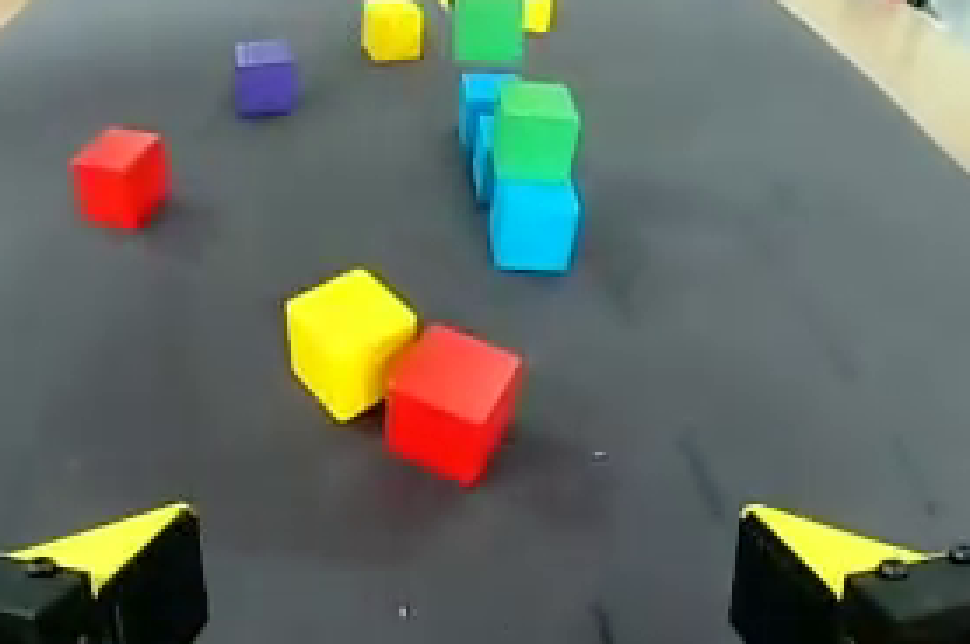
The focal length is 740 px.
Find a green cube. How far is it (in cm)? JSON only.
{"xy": [537, 124], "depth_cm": 27.6}
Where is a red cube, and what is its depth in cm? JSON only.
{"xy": [453, 390], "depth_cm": 20.3}
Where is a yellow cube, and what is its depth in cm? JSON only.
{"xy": [351, 320], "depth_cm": 21.8}
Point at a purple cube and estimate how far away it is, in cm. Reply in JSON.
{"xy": [267, 89], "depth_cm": 36.5}
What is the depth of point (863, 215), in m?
0.366
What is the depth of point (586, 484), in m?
0.218
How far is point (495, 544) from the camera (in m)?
0.198
